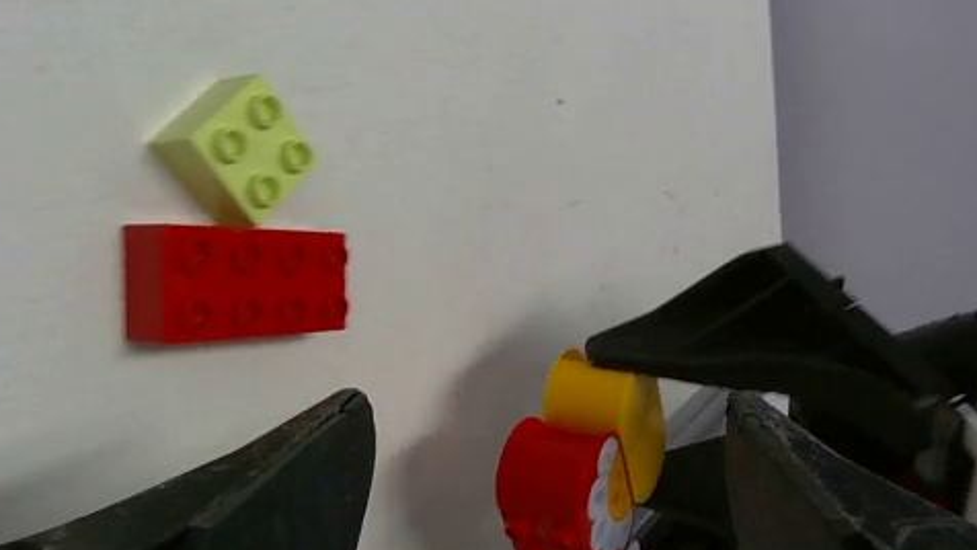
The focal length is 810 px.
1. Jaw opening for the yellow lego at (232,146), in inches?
1.4 in.
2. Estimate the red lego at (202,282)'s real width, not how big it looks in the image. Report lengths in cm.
3.1 cm.
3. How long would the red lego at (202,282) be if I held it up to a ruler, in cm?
6.3 cm.
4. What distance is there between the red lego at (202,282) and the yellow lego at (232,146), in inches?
1.5 in.
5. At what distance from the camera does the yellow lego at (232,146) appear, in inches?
8.8 in.
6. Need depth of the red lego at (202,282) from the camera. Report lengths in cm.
21.6 cm.
